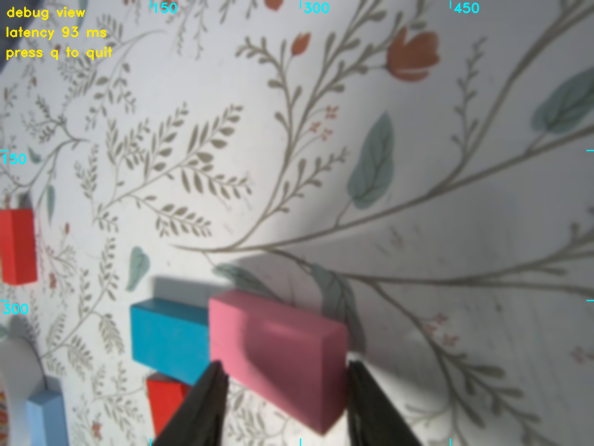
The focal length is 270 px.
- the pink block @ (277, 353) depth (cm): 9.2
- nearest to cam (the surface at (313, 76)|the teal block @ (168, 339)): surface at (313, 76)
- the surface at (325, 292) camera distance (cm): 10.9
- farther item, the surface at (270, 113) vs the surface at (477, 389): surface at (270, 113)
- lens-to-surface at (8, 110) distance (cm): 24.2
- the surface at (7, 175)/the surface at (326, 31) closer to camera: surface at (326, 31)
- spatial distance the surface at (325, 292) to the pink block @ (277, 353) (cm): 2.9
